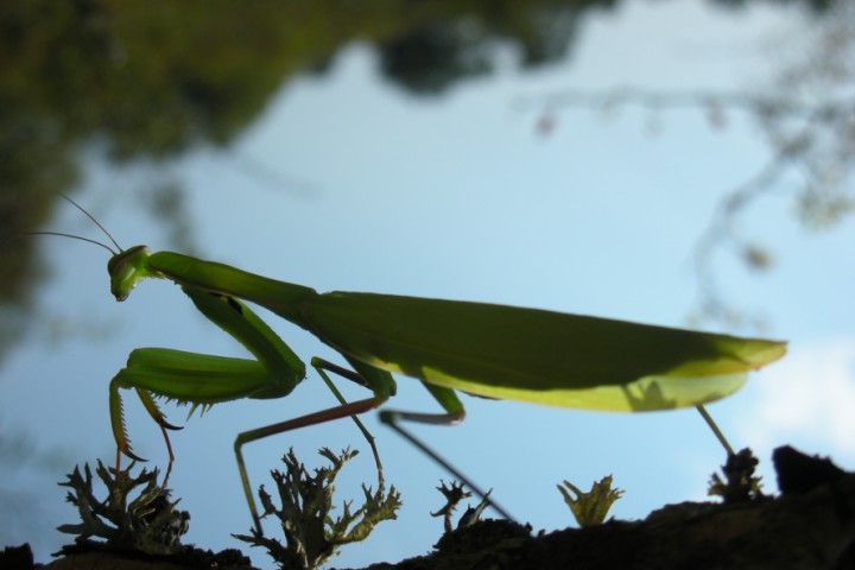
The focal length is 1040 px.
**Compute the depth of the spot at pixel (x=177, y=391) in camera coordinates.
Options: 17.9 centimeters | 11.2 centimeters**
11.2 centimeters

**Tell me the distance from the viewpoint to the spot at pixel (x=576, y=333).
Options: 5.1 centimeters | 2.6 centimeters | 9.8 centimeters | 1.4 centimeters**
9.8 centimeters

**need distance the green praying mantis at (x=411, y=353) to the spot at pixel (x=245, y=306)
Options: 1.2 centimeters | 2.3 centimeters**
2.3 centimeters

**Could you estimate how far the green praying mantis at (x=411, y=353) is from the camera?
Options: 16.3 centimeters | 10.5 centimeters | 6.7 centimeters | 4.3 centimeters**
10.5 centimeters

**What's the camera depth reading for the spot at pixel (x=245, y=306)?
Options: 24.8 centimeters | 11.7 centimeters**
11.7 centimeters

